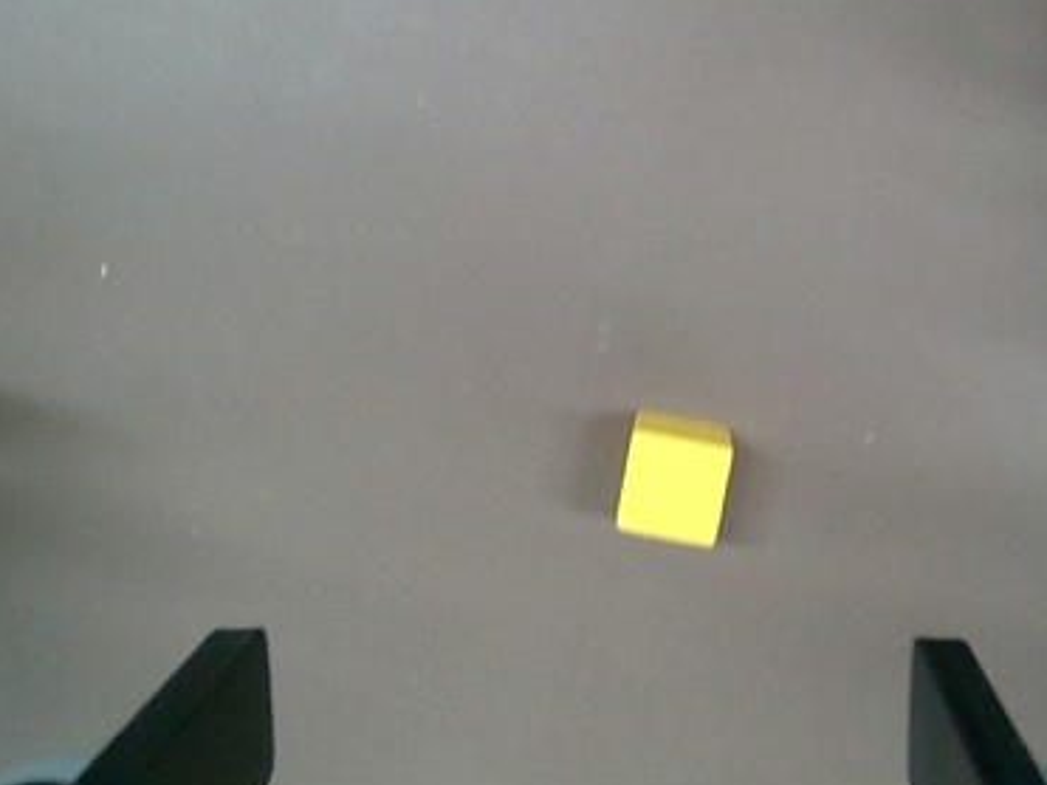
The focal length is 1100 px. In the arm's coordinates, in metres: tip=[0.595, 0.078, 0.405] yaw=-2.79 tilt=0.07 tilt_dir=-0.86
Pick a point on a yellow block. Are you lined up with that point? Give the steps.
Yellow block: at (675, 481)
Going straight down, the gripper lands at: (664, 341)
Gap right in the picture ≈ 0.005 m
Gap up in the picture ≈ -0.062 m
Picture right, in the arm's axes = (cos(yaw), sin(yaw)) = (cos(-2.79), sin(-2.79)) = (-0.939, -0.344)
Picture up, in the arm's axes = (-sin(yaw), cos(yaw)) = (0.344, -0.939)
Move = gap right × picture right + gap up × picture up = 0.005 × (-0.939, -0.344) + (-0.062) × (0.344, -0.939) = (-0.026, 0.056) m
Goal = tip + move = (0.595, 0.078) + (-0.026, 0.056) = (0.569, 0.134) m
Length of the move = √((-0.026)² + 0.056²) = 0.062 m
Lined up (within 0.02 m)? 0.062 ≥ 0.02, so no
